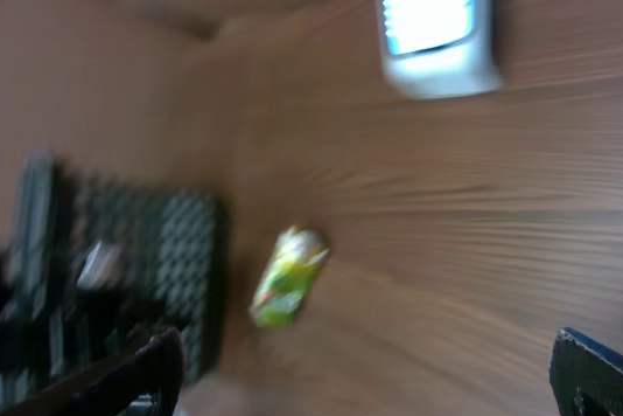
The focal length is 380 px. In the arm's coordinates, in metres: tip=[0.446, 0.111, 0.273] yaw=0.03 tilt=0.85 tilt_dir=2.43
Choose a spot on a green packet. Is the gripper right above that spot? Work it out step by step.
Green packet: at (300, 255)
Where the gripper would land: (589, 279)
Offset right in the picture ≈ -0.324 m
Offset up in the picture ≈ 0.017 m
Picture right, in the arm's axes = (cos(yaw), sin(yaw)) = (cos(0.03), sin(0.03)) = (1.000, 0.030)
Picture up, in the arm's axes = (-sin(yaw), cos(yaw)) = (-0.030, 1.000)
Move = offset right * picture right + offset up * picture up = -0.324 * (1.000, 0.030) + 0.017 * (-0.030, 1.000) = (-0.325, 0.007) m
Target = tip + move = (0.446, 0.111) + (-0.325, 0.007) = (0.121, 0.118) m
Distance to move = sqrt((-0.325)^2 + 0.007^2) = 0.325 m
Lined up (within 0.02 m)? 0.325 >= 0.02, so no
